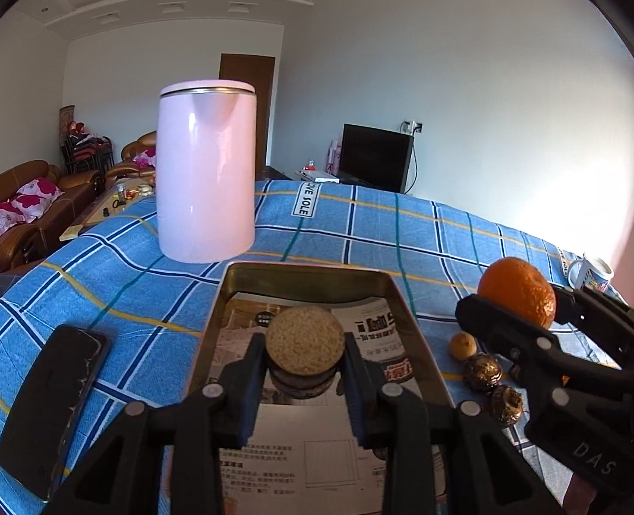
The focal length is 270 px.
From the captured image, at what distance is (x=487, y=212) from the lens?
1.255m

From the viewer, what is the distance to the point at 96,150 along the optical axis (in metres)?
2.379

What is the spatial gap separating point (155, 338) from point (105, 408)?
0.078 metres

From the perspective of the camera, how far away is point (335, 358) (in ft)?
0.320

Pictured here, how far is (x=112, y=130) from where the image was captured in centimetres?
271.3

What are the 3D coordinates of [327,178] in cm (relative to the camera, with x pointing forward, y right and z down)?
(223.0, 9.8, -69.2)

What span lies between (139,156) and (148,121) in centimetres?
91.6

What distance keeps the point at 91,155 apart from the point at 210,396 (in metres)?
3.957

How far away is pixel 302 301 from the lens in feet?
0.850

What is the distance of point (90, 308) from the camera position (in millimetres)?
190

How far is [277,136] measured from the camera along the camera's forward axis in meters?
3.936

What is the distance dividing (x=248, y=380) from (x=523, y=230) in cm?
149.6

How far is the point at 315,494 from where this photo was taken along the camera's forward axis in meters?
0.104

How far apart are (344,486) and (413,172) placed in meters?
1.873

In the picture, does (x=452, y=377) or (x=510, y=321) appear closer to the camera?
(x=510, y=321)

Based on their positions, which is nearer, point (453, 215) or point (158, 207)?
point (158, 207)

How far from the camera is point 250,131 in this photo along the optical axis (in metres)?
0.285

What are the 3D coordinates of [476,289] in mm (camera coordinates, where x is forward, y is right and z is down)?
(333, 233, 43)

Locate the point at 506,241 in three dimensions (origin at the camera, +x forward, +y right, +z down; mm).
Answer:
(436, 386, -38)

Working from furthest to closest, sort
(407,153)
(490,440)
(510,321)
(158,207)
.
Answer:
1. (407,153)
2. (158,207)
3. (510,321)
4. (490,440)

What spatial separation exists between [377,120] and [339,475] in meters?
2.272

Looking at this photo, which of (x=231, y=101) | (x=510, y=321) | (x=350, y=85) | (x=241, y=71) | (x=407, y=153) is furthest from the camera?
(x=241, y=71)

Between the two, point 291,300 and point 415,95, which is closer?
point 291,300
